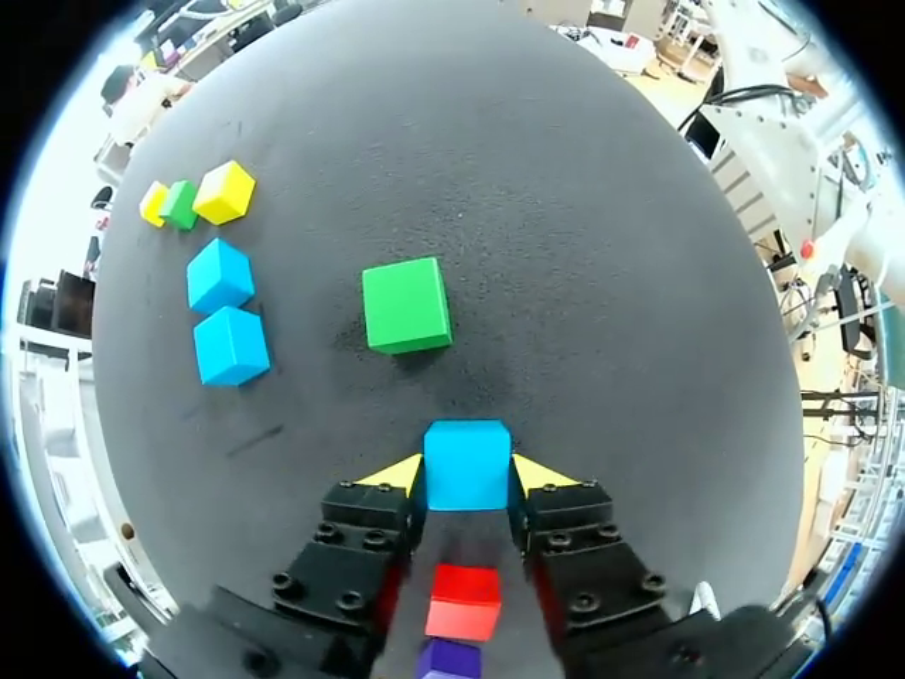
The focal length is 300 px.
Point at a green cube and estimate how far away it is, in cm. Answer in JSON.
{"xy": [406, 303], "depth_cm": 10.5}
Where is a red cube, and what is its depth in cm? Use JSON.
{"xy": [463, 601], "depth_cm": 9.1}
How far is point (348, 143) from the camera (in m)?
0.149
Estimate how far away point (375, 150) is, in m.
0.148
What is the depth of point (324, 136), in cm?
15.1
